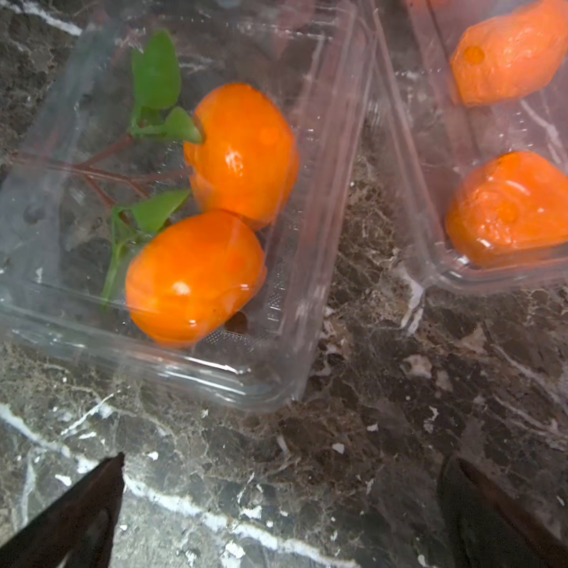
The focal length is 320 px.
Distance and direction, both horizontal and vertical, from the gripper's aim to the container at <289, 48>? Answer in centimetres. right by 0.4 centimeters, then up by 13.2 centimeters
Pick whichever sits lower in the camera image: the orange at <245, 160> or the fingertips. the fingertips
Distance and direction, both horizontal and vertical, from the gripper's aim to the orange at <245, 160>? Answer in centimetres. left by 1.8 centimeters, then up by 7.2 centimeters
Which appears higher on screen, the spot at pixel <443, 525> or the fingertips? the fingertips
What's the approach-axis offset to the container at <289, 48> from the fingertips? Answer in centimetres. 21.6 centimeters
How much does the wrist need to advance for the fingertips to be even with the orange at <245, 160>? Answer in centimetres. 10.0 centimeters
